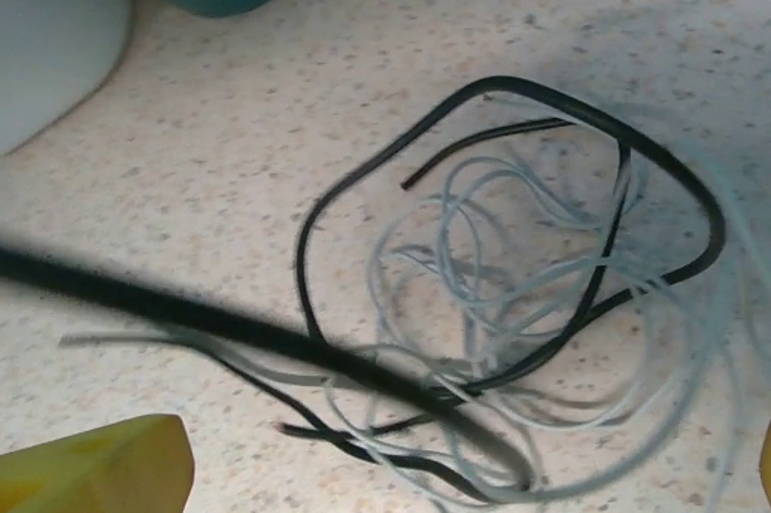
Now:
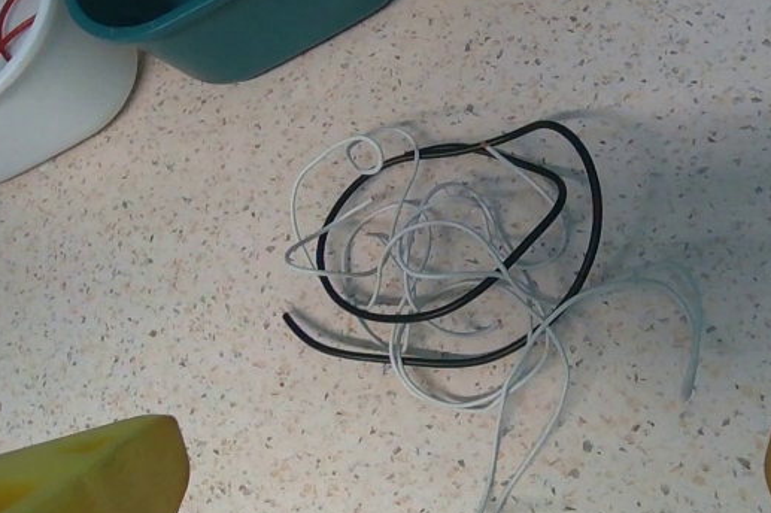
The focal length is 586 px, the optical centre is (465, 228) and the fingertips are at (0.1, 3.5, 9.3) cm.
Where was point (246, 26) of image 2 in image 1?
out of view
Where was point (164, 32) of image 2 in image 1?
out of view
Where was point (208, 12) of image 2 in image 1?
out of view
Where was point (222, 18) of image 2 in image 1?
out of view
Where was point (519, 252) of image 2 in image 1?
[615, 225]
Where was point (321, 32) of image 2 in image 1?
out of view
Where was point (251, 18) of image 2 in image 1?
out of view
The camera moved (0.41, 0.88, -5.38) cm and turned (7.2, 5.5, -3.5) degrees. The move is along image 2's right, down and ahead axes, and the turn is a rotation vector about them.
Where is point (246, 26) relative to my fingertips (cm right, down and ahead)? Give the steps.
Same point in image 1: out of view, so can't triangulate
Depth by eye ≈ 25.1 cm
Right of the camera = (x − centre x) × depth ÷ focal length = (246 − 465) × 25.1 ÷ 586 = -9.4 cm
Down from the camera = (y − centre y) × depth ÷ focal length = (26 − 228) × 25.1 ÷ 586 = -8.7 cm
Offset = (right, down, depth) − fingertips = (-9.4, -8.7, 25.1) − (0.1, 3.5, 9.3) = (-9.5, -12.2, 15.8) cm
Is that point where the fingertips would close? no
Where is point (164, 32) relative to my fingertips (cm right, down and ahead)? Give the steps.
Same point in image 1: out of view, so can't triangulate
Depth by eye ≈ 23.5 cm
Right of the camera ≈ -12.2 cm
Down from the camera ≈ -8.0 cm
Offset = (right, down, depth) − fingertips = (-12.2, -8.0, 23.5) − (0.1, 3.5, 9.3) = (-12.3, -11.5, 14.2) cm
Is that point where the fingertips would close? no
